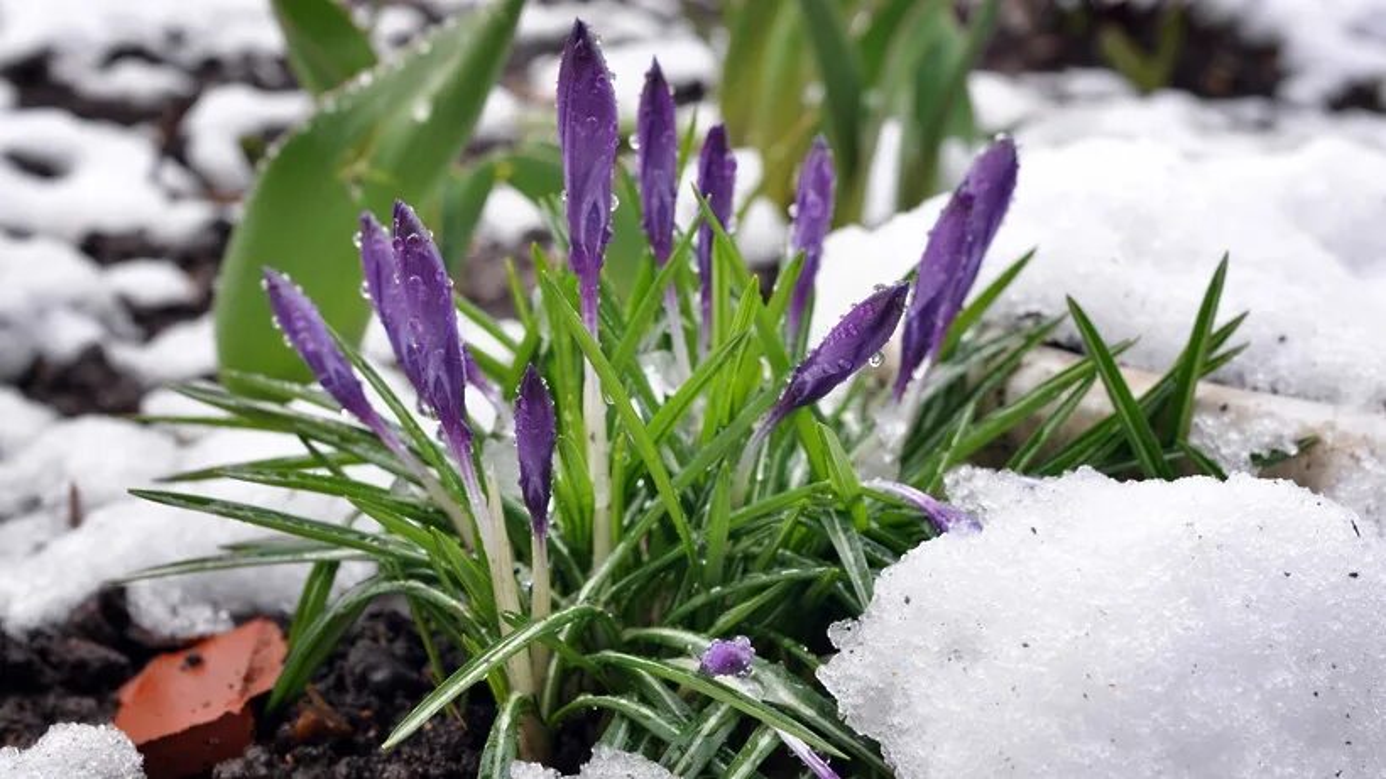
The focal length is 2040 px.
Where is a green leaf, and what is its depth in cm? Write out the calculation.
Location: (624, 411)
Opposite edges: (546, 276), (695, 553)
Size in pixels = √((695 − 546)² + (553 − 276)²) = 315 px
Actual size ≈ 4.8 cm
Depth = focal length × actual size ÷ size in pixels = 2040 × 4.8 ÷ 315 = 31.1 cm
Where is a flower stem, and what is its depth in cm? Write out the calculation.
Location: (597, 465)
Opposite edges: (589, 362), (600, 563)
Size in pixels = √((600 − 589)² + (563 − 362)²) = 201 px
Actual size ≈ 3.2 cm
Depth = focal length × actual size ÷ size in pixels = 2040 × 3.2 ÷ 201 = 32.5 cm
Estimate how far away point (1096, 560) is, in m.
0.311
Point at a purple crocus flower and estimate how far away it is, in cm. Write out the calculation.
Location: (585, 159)
Opposite edges: (578, 21), (592, 328)
Size in pixels = √((592 − 578)² + (328 − 21)²) = 307 px
Actual size ≈ 4.6 cm
Depth = focal length × actual size ÷ size in pixels = 2040 × 4.6 ÷ 307 = 30.6 cm
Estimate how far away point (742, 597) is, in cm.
33.4
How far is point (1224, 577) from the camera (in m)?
0.307
